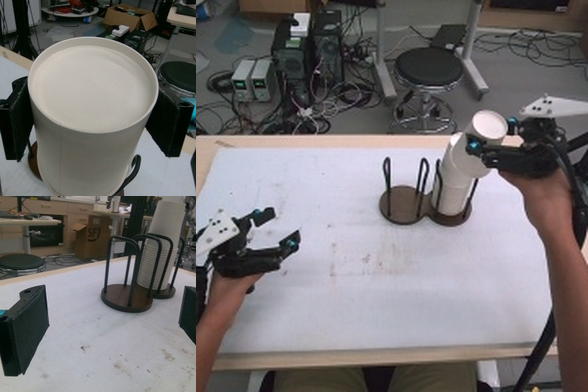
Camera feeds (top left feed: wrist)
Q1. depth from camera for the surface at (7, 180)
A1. I'd estimate 0.313 m.

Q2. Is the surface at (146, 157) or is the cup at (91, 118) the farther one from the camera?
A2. The surface at (146, 157) is further away.

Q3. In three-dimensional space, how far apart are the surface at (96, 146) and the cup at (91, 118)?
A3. They're about 0.012 m apart.

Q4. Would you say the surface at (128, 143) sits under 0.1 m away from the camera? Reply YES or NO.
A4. YES

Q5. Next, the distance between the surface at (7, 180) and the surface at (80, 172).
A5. Somewhere around 0.300 m.

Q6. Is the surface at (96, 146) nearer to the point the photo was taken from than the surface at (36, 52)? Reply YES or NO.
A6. YES

